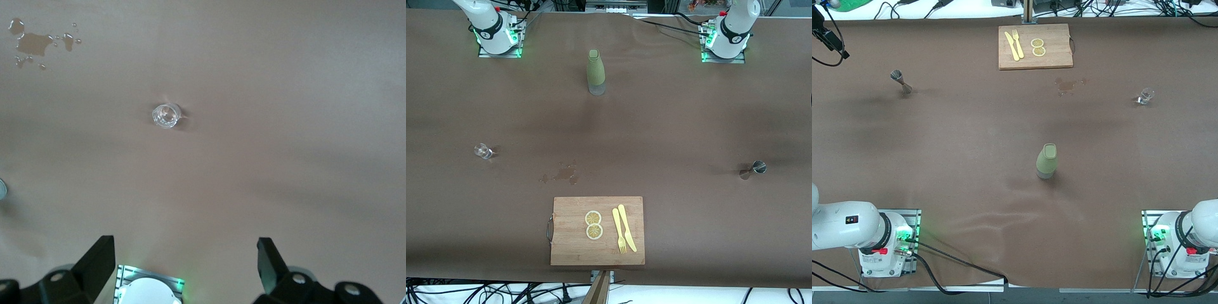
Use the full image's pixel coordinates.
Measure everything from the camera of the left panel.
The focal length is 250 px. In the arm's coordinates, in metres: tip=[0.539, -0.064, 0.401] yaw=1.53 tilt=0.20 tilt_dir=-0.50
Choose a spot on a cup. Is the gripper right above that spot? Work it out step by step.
Cup: pixel (166, 115)
Where the gripper would land: (214, 126)
Gap right in the image ≈ -0.106 m
Gap up in the image ≈ 0.027 m
Image right, in the arm's axes = (cos(yaw), sin(yaw)) = (cos(1.53), sin(1.53)) = (0.041, 0.999)
Image up, in the arm's axes = (-sin(yaw), cos(yaw)) = (-0.999, 0.041)
Move = gap right × image right + gap up × image up = -0.106 × (0.041, 0.999) + 0.027 × (-0.999, 0.041) = (-0.031, -0.105) m
Goal = tip + move = (0.539, -0.064) + (-0.031, -0.105) = (0.508, -0.169) m
Length of the move = √((-0.031)² + (-0.105)²) = 0.109 m
Lined up (within 0.02 m)? 0.109 ≥ 0.02, so no
